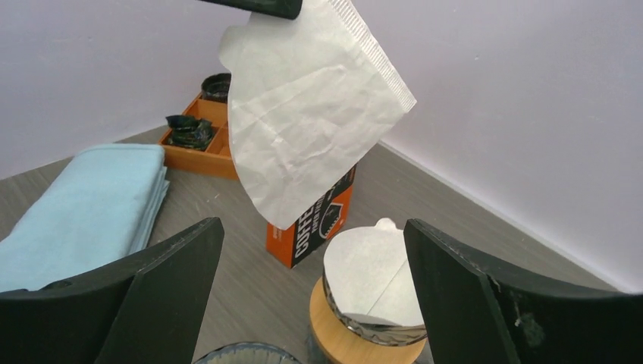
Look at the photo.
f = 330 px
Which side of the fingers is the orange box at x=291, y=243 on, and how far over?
Left 31 mm
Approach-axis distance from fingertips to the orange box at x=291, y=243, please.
138 mm
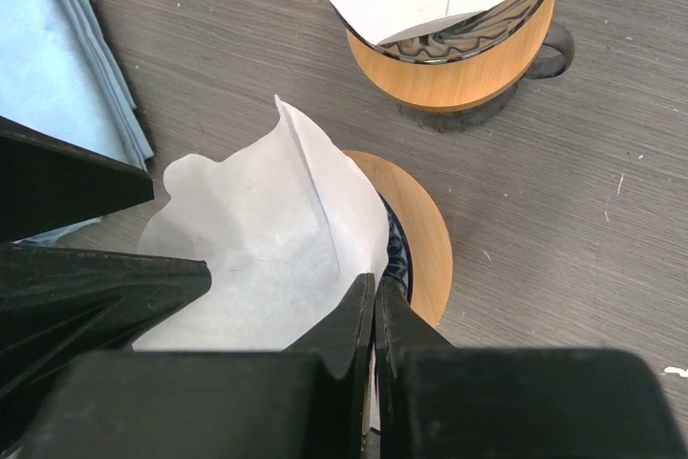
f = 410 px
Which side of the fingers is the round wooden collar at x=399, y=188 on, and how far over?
Right 12 mm
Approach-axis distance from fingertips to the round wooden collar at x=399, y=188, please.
70 mm
